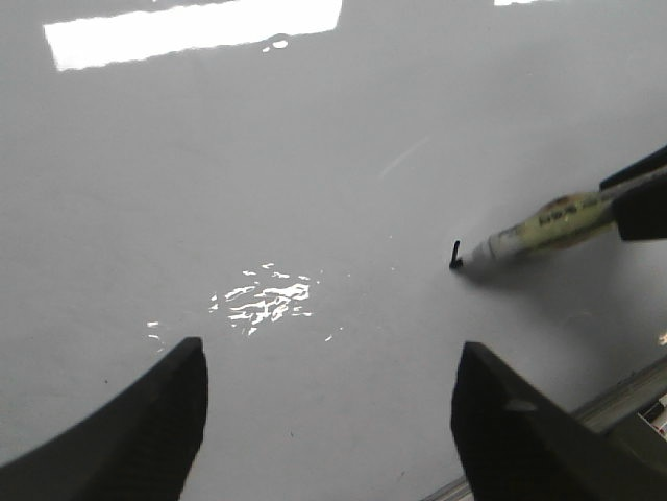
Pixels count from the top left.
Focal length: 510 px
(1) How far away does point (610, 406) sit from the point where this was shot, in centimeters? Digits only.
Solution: 30.4
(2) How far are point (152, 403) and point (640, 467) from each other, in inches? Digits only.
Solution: 2.8
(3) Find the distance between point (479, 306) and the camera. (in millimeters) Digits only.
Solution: 277
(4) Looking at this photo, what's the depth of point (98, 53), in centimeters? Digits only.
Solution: 22.5
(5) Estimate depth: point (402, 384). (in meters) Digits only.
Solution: 0.252
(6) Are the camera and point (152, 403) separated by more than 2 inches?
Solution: Yes.
